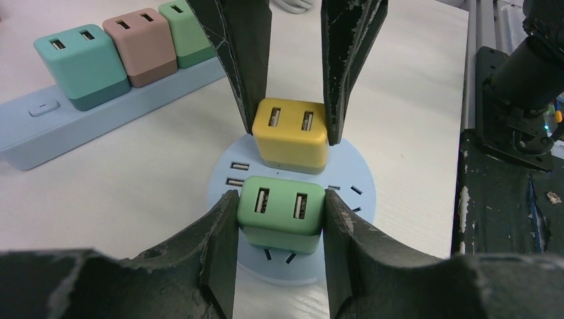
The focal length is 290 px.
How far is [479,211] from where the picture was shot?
23.8cm

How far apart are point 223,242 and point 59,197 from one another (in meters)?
0.170

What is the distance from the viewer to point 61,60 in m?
0.174

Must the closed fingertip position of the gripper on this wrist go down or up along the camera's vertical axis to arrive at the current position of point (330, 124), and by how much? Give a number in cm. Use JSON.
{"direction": "up", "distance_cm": 3.6}

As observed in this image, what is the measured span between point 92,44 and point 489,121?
1.163ft

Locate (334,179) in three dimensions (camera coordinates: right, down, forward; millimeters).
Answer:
(31, 12, 186)

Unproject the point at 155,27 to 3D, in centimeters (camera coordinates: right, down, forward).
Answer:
(-9.3, -9.5, 20.4)

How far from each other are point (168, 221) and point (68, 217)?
6.4cm

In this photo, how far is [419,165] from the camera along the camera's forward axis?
0.853 feet

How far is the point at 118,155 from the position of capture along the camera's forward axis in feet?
0.727

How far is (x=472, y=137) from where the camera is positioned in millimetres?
290

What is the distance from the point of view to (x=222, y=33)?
122 mm

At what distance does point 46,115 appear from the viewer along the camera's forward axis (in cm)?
20.0

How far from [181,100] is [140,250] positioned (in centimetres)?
13.8

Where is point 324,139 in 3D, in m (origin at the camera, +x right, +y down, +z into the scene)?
(0.020, -0.011, 0.147)

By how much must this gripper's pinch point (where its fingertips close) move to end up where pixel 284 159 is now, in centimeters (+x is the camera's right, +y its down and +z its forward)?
(0.1, -1.9, 2.0)

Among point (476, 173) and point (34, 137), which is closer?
point (34, 137)

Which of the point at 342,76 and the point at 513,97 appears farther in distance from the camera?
the point at 513,97

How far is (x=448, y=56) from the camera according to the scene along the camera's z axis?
1.231 ft

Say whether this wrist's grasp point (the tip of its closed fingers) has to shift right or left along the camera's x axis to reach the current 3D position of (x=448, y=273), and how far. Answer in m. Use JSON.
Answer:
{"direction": "right", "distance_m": 0.021}

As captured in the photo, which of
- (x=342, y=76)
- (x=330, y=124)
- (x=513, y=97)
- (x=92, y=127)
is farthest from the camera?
(x=513, y=97)

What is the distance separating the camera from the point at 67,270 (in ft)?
0.109

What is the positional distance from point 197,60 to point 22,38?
0.187 meters

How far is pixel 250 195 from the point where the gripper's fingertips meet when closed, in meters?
0.023

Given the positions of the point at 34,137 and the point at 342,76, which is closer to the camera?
the point at 342,76

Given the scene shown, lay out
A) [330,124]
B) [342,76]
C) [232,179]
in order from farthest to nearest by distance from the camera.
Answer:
[232,179] > [330,124] > [342,76]

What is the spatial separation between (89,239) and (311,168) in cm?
14.9
